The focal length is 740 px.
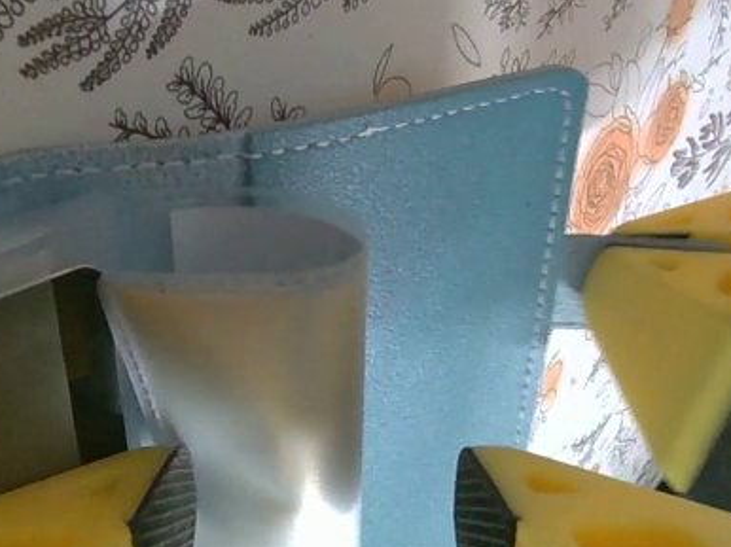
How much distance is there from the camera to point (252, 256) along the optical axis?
8.3 centimetres

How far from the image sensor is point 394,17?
4.67 inches

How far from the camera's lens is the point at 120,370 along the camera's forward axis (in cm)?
8.5

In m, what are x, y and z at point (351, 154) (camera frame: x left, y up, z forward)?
(0.002, 0.015, 0.093)

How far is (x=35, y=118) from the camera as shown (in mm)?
79

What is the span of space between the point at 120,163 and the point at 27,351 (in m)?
0.022

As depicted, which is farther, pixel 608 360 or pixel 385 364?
pixel 608 360

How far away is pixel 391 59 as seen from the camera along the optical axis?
12.2cm

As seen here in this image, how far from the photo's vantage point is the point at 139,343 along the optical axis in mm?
80

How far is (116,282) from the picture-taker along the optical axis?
7.5 centimetres

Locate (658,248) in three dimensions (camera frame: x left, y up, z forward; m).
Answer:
(-0.055, 0.005, 0.144)

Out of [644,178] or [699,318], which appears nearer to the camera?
[699,318]

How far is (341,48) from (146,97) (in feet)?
0.116

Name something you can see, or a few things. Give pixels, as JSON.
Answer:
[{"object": "clear sleeve", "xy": [266, 379]}]

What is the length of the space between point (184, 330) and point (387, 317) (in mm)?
43

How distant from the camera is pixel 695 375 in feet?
0.400

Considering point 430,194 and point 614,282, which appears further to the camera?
point 614,282
